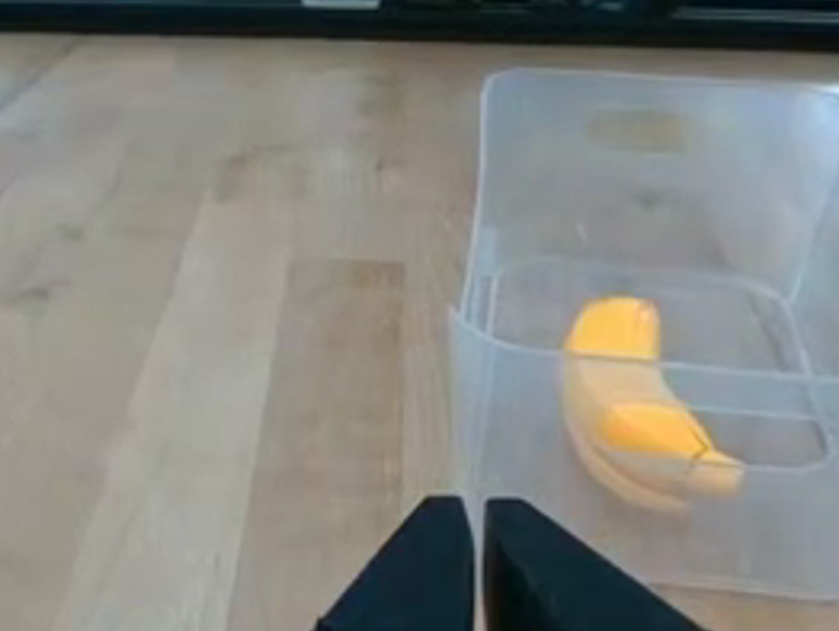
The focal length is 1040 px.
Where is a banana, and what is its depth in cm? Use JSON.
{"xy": [645, 446], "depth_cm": 27.2}
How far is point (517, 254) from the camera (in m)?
0.444
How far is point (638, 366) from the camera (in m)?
0.252
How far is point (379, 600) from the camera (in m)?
0.080
